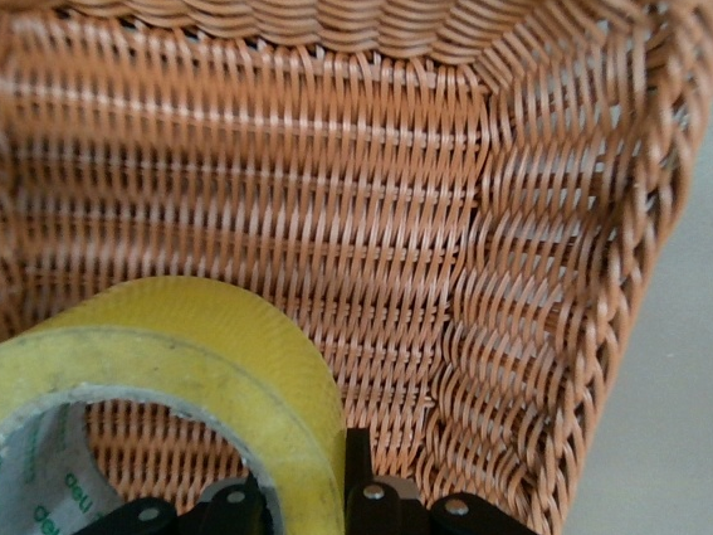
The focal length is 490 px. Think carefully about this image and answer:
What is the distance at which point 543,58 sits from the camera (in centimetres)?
16.3

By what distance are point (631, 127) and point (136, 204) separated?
0.175 metres

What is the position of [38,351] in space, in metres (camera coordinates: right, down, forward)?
(-0.073, 0.019, 0.109)

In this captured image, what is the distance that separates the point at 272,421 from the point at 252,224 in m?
0.100

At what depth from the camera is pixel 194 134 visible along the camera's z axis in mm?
186

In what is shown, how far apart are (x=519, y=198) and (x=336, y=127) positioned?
0.075 metres

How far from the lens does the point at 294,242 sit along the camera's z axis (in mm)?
201

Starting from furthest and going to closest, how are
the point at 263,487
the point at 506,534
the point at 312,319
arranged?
1. the point at 312,319
2. the point at 263,487
3. the point at 506,534

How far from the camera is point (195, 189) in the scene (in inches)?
7.57

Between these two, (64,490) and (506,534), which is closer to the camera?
(506,534)

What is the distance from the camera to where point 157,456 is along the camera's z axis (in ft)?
0.737

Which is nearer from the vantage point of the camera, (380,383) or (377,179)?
(377,179)

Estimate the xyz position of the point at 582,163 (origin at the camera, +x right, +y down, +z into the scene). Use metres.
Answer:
(0.072, -0.033, 0.157)

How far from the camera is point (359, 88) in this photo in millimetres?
188

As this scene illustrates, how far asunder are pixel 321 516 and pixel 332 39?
0.153 metres

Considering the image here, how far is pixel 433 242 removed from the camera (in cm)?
20.8

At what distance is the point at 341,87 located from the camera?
18.6 centimetres

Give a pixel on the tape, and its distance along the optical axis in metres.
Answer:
(196, 354), 0.113 metres
